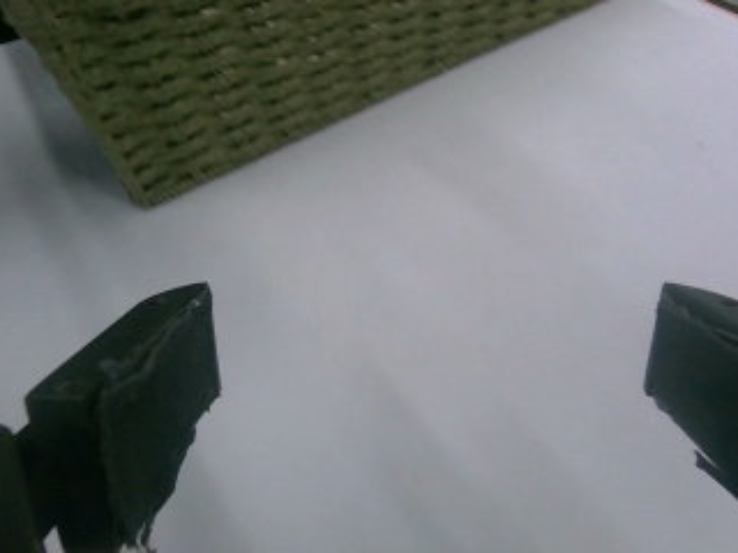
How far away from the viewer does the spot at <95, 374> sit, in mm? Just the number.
66

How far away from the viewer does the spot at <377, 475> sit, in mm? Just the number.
180

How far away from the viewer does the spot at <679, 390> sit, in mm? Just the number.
82

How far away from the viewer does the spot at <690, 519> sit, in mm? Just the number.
163

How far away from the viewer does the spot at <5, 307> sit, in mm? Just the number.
232

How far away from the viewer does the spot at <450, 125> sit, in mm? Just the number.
282

